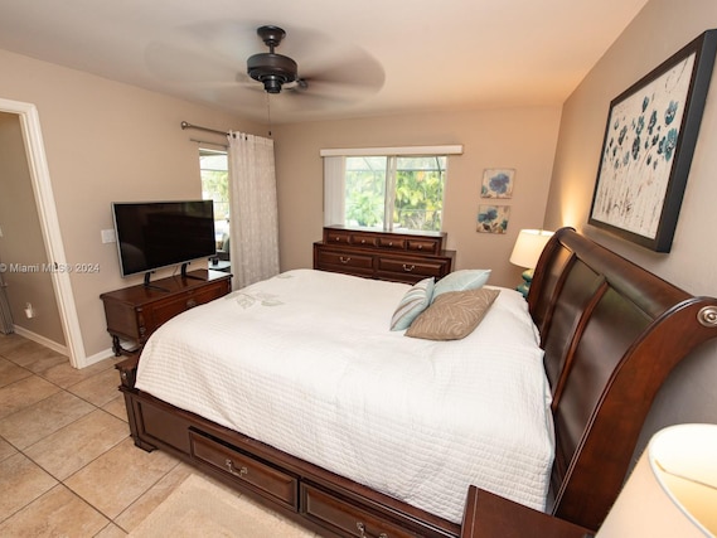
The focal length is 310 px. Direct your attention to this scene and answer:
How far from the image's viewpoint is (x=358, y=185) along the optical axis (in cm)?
423

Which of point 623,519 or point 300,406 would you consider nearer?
point 623,519

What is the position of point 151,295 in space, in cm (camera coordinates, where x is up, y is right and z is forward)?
(-24, -187, 273)

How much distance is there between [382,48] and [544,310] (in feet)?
6.18

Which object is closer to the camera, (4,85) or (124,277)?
(4,85)

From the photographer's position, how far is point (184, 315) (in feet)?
5.93

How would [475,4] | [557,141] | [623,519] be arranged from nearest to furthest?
[623,519], [475,4], [557,141]

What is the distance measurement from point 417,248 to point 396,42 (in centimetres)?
210

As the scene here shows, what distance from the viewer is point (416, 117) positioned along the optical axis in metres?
3.74

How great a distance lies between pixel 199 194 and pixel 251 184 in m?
0.67

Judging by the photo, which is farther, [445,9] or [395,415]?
[445,9]

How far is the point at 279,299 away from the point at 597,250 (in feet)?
5.81

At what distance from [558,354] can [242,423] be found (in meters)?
1.41

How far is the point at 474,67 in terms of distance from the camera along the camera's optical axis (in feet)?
7.76

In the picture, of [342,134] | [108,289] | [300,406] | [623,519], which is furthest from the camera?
[342,134]

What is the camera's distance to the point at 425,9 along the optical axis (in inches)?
63.3

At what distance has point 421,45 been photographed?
2007mm

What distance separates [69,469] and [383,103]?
3.80 metres

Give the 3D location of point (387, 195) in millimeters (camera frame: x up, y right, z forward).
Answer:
(946, 354, 4098)

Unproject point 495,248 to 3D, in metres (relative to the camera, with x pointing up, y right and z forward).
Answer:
(0.24, 1.59, 3.80)

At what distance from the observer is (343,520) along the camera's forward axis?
1.32 metres

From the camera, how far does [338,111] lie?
11.9ft

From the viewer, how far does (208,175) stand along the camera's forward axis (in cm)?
444
